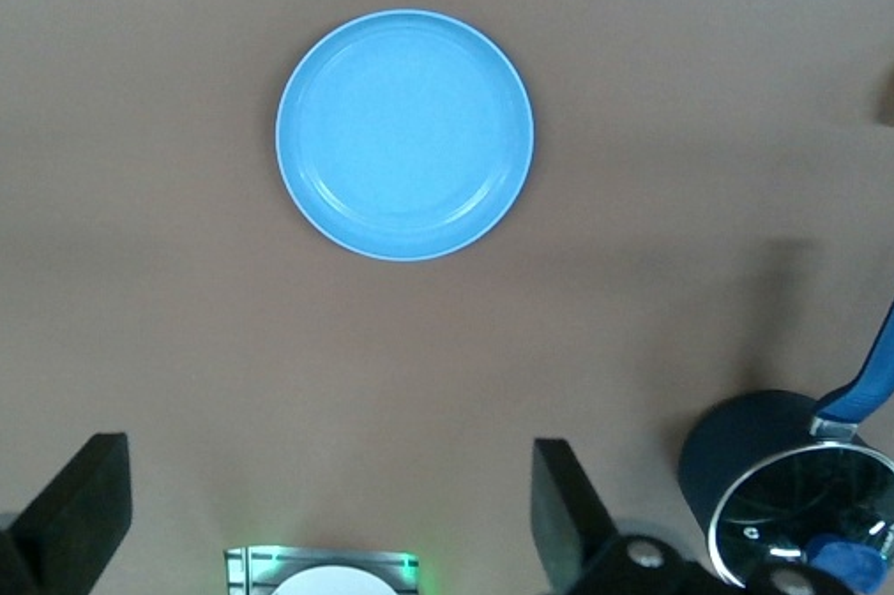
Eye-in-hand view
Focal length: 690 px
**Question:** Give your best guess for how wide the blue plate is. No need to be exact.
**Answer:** About 20cm

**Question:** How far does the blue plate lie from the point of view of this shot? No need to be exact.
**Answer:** About 54cm

